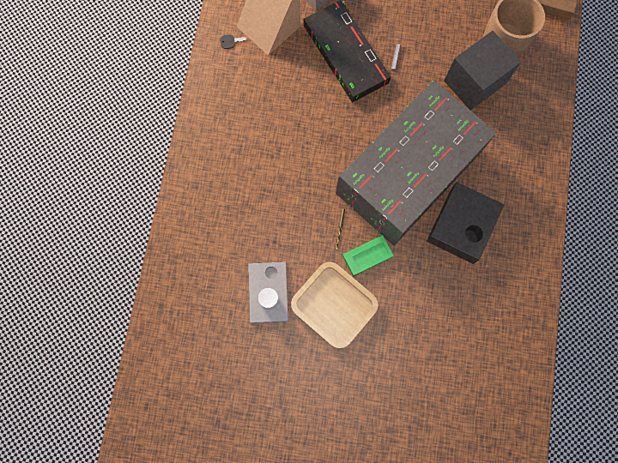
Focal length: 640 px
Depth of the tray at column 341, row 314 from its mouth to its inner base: 1 centimetre
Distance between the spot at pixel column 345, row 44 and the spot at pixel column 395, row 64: 9 centimetres
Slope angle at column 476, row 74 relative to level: 1°
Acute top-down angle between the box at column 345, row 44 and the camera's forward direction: 33°
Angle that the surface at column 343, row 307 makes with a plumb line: 90°
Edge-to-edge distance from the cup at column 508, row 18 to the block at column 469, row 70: 1 centimetre
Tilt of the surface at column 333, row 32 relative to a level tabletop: 0°
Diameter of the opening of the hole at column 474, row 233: 3 centimetres
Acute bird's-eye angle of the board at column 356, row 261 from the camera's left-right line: 26°
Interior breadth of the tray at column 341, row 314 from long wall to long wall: 9 centimetres
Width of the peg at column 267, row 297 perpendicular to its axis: 3 centimetres
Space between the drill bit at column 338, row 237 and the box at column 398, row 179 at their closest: 1 centimetre
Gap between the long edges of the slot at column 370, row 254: 2 centimetres
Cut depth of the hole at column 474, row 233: 3 centimetres
